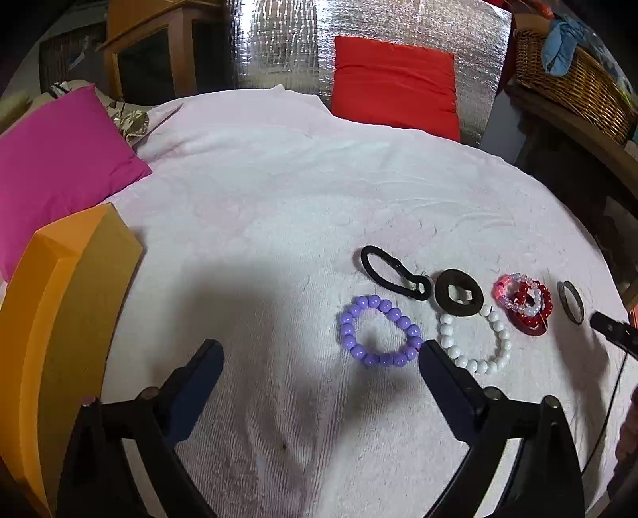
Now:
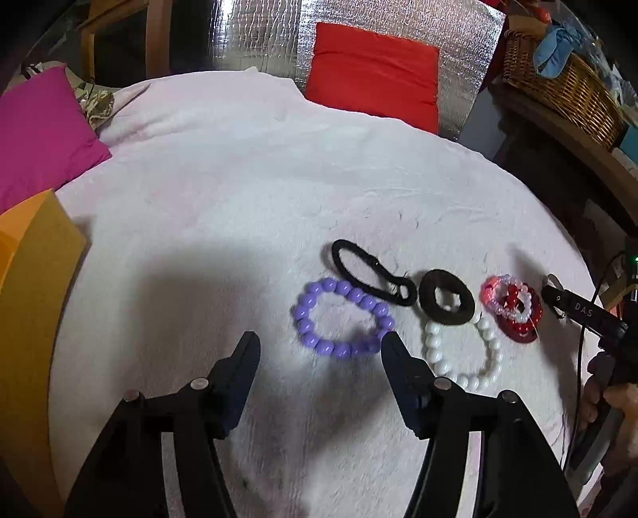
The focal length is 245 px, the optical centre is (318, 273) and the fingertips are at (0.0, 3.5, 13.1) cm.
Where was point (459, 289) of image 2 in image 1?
[471, 285]
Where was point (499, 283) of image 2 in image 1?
[510, 280]
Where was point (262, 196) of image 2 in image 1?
[298, 210]
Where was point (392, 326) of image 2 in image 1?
[413, 320]
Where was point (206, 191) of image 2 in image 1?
[248, 206]
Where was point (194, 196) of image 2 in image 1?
[238, 210]
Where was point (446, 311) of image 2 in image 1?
[458, 304]
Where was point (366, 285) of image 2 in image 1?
[390, 283]
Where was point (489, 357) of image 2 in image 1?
[499, 346]
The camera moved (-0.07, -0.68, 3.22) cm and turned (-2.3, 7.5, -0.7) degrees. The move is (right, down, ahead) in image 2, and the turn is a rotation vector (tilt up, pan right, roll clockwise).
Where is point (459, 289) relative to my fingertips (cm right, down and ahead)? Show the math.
Same point in image 1: (471, 285)
Lens distortion: too large to triangulate
Depth ~ 15.3 cm
Right of the camera ~ 10.0 cm
Down from the camera ~ 1.1 cm
Offset = (right, down, depth) - fingertips = (10.0, 1.1, 15.3) - (0.0, 3.5, 13.1) = (10.0, -2.4, 2.2) cm
Between the fingers? no
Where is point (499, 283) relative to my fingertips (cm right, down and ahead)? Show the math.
Same point in image 1: (510, 280)
Lens distortion: too large to triangulate
Depth ~ 17.3 cm
Right of the camera ~ 15.9 cm
Down from the camera ~ 0.8 cm
Offset = (right, down, depth) - fingertips = (15.9, 0.8, 17.3) - (0.0, 3.5, 13.1) = (15.9, -2.7, 4.2) cm
Between the fingers? no
